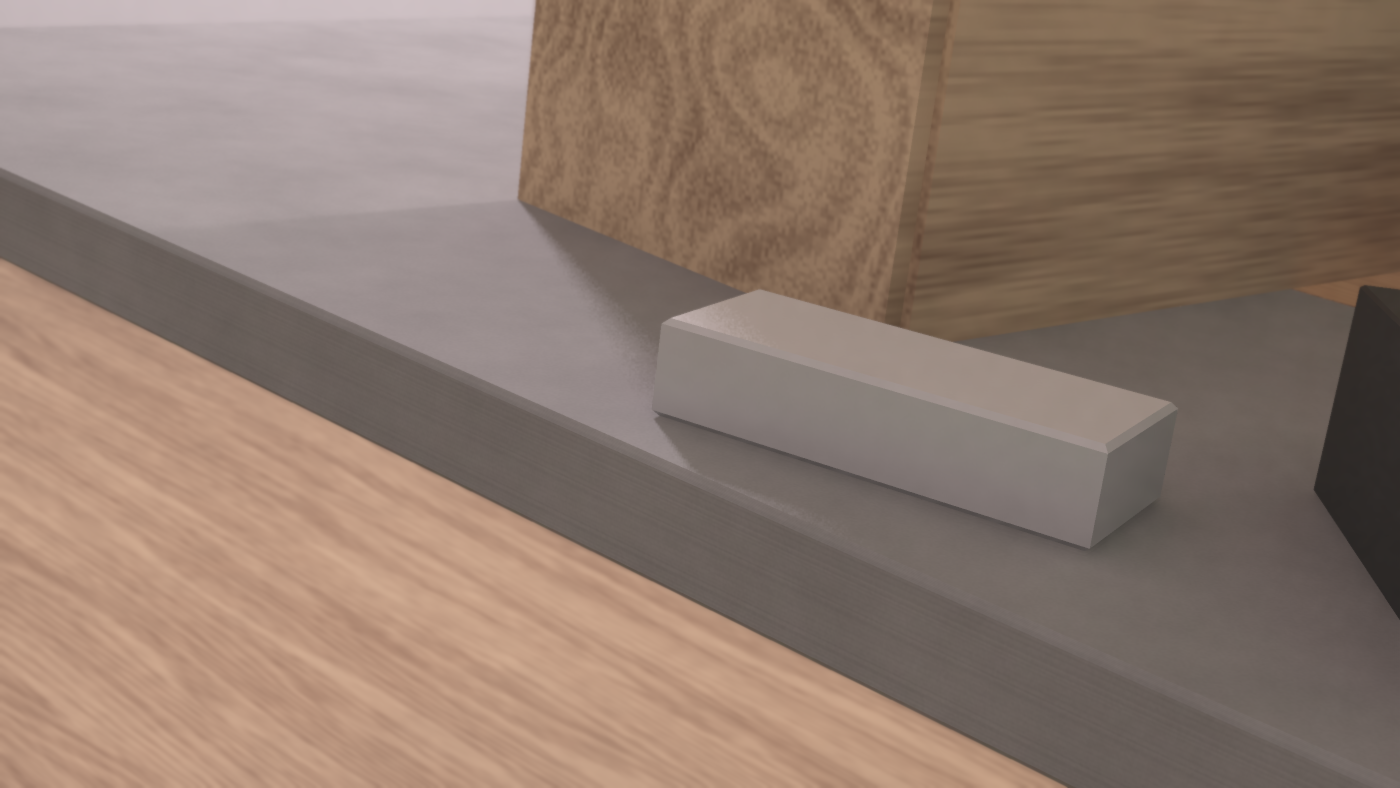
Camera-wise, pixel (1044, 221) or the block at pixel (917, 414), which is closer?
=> The block at pixel (917, 414), it seems.
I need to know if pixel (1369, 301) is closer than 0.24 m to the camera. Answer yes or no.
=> No
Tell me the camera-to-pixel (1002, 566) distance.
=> The depth is 0.407 m.
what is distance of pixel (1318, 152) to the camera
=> It's roughly 0.658 m from the lens.
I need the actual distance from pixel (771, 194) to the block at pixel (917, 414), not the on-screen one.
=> My estimate is 0.155 m.
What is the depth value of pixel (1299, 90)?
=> Estimated at 0.639 m.
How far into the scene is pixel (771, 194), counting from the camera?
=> I'd estimate 0.573 m.
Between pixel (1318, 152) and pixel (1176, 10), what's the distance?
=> About 0.105 m.
